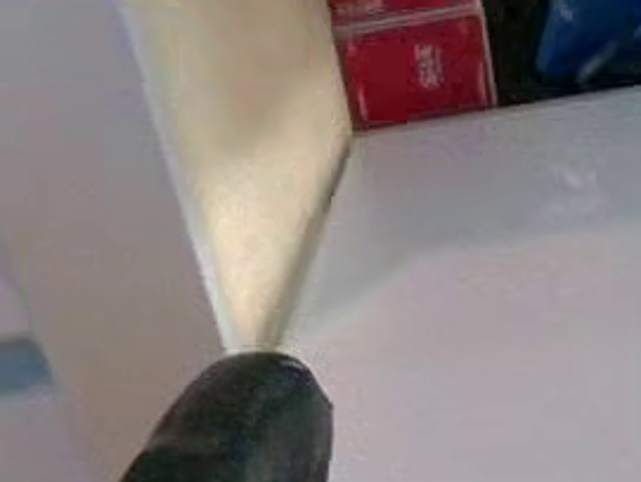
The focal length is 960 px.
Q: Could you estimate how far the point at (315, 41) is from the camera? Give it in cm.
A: 85.0 centimeters
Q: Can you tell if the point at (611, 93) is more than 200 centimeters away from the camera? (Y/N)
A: N
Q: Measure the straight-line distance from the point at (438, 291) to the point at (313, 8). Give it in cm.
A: 40.7 centimeters
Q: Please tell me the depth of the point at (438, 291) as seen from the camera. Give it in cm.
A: 52.9 centimeters
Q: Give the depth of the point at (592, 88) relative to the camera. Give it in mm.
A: 1005 millimeters
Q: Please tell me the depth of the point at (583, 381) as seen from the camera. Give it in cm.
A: 39.9 centimeters
